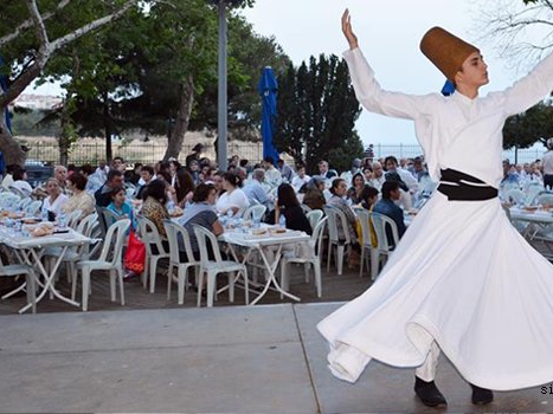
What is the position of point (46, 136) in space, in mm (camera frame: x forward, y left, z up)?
(38575, 10195, 3127)

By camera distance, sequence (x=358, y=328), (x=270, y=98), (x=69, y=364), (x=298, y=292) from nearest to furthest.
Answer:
(x=358, y=328), (x=69, y=364), (x=298, y=292), (x=270, y=98)

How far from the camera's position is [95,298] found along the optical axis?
358 inches

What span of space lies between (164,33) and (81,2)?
7.26 feet

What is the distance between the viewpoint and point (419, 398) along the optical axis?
434 cm

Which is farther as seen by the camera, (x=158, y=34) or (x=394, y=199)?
(x=158, y=34)

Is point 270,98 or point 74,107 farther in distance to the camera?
point 74,107

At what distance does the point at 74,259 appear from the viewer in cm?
886

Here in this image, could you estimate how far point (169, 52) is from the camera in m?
29.9

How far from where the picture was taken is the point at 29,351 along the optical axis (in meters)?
5.55

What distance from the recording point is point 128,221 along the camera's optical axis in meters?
8.44

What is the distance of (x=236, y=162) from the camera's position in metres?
20.3

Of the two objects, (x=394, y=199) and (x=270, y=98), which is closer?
(x=394, y=199)

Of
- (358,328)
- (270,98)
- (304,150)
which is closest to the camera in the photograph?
(358,328)

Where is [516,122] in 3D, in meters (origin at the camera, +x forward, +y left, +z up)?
(35.03, -9.74, 3.43)

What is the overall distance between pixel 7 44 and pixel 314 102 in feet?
25.5

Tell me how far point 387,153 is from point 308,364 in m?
30.1

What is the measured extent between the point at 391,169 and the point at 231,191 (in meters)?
4.46

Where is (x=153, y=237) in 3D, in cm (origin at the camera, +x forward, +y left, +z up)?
(965, 137, -34)

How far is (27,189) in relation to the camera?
1450 centimetres

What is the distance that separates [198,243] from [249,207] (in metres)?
2.13

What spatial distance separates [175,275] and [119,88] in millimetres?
23477

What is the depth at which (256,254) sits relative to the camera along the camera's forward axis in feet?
31.9
